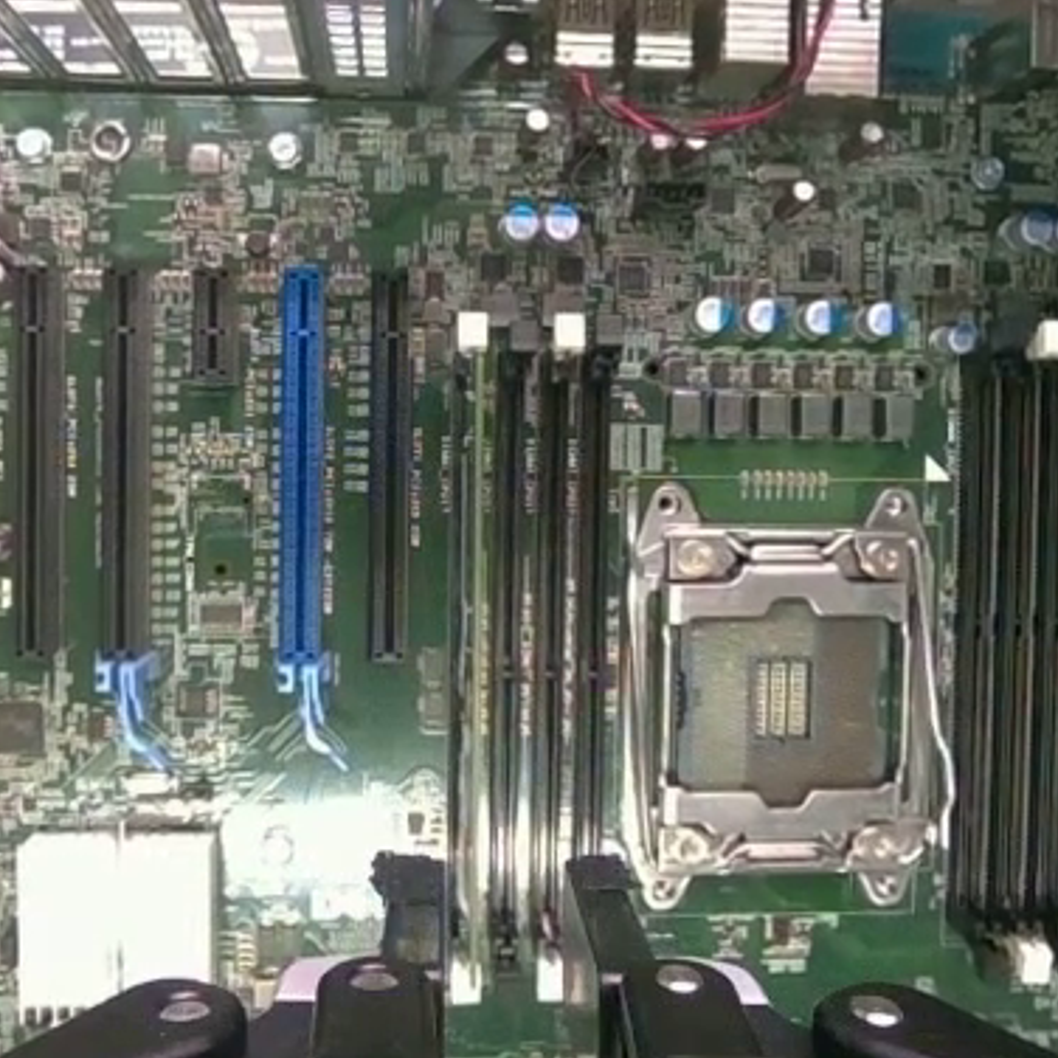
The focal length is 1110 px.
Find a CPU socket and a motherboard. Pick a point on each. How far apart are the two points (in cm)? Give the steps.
CPU socket: at (780, 699), depth ≈ 27.0 cm
Motherboard: at (499, 482), depth ≈ 26.7 cm
Offset across the image ≈ 8.7 cm
Depth offset = 27.0 − 26.7 = 0.3 cm
Total distance = √(offset across the image² + depth offset²) = √(8.7² + 0.3²) = 8.7 cm
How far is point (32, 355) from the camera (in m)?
0.26
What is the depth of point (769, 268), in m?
0.27
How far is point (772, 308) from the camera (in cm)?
26.2
